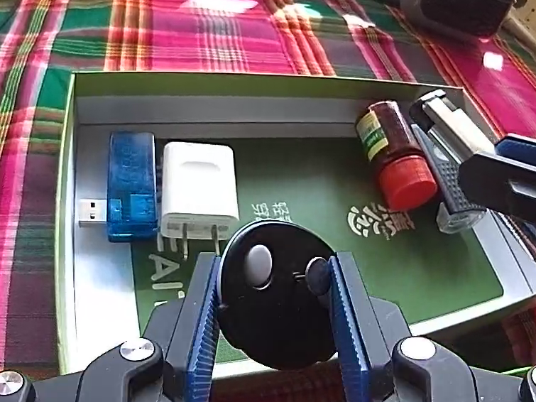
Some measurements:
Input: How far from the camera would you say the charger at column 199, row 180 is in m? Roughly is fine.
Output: 0.19
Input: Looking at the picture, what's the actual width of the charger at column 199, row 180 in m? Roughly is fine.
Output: 0.03
